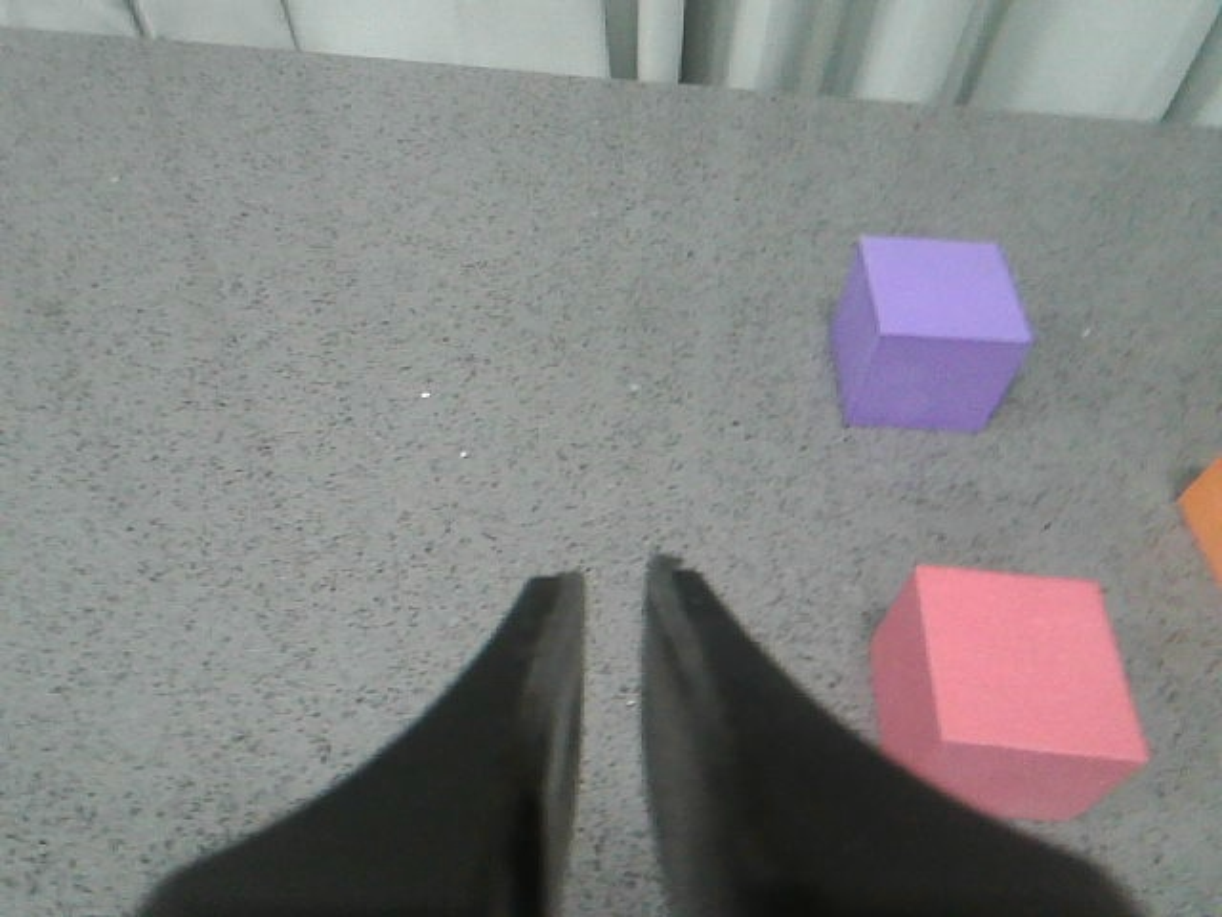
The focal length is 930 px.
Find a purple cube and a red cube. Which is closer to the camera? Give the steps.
Purple cube: pixel (930, 333), depth ≈ 37.5 cm
Red cube: pixel (1003, 698), depth ≈ 28.0 cm
Comparison: 28.0 < 37.5
Closer: red cube
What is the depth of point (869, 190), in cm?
53.3
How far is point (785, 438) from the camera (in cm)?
41.4
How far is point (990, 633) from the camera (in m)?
0.29
